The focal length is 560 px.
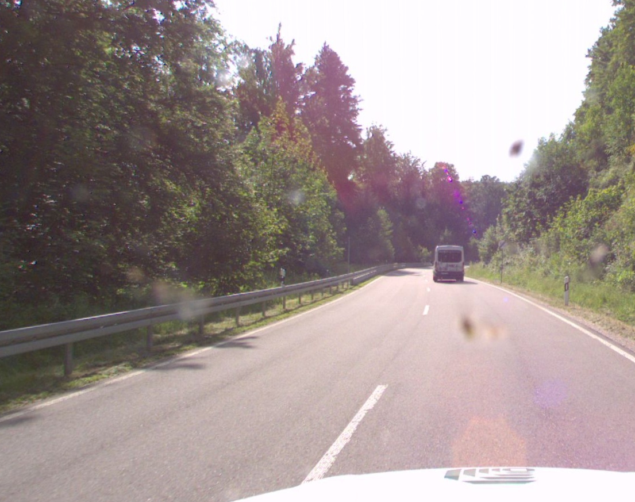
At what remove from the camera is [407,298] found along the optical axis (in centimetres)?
2225

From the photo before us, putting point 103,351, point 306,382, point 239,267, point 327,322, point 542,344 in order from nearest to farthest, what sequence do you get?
point 306,382
point 542,344
point 103,351
point 327,322
point 239,267

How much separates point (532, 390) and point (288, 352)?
5.00m

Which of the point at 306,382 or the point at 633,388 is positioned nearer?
the point at 633,388

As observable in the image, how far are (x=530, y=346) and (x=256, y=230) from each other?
17.7 m

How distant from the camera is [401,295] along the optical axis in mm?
23993

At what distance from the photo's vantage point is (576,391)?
18.9 ft

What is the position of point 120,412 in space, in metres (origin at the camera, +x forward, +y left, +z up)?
(6.70, 1.92, -1.68)

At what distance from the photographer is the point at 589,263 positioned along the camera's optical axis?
23896mm

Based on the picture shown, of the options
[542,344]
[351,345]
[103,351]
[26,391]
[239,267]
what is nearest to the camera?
[26,391]

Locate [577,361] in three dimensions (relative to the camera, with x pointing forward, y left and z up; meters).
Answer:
(7.42, -3.73, -1.61)

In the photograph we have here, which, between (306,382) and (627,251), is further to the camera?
(627,251)

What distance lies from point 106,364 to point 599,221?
78.1ft

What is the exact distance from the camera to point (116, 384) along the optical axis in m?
8.39

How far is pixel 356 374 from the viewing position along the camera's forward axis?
7768 millimetres

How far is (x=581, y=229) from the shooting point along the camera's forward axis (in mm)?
26144

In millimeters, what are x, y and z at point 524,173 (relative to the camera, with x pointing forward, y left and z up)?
(48858, -19061, 7101)

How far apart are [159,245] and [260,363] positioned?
48.5 ft

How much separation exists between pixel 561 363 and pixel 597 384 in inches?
58.4

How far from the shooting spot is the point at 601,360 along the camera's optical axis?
24.1 ft

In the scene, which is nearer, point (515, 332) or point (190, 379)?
point (190, 379)

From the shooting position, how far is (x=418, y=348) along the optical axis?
9613 mm

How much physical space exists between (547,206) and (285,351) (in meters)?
36.8
